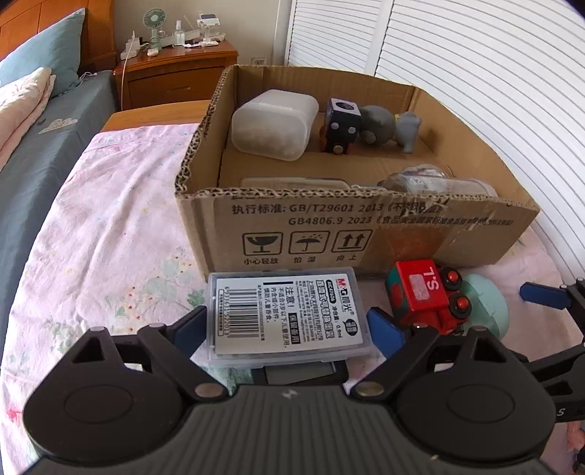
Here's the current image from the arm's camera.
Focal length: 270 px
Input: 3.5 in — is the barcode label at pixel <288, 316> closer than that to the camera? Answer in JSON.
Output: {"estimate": false}
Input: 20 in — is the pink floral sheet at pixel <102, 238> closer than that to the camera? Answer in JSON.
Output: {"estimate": true}
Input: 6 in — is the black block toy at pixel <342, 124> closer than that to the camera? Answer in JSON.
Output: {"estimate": false}
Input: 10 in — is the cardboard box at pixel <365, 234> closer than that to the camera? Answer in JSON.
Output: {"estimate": true}
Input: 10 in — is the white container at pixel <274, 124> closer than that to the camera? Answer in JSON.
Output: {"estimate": true}
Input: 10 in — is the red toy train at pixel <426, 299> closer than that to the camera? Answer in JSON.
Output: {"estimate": true}
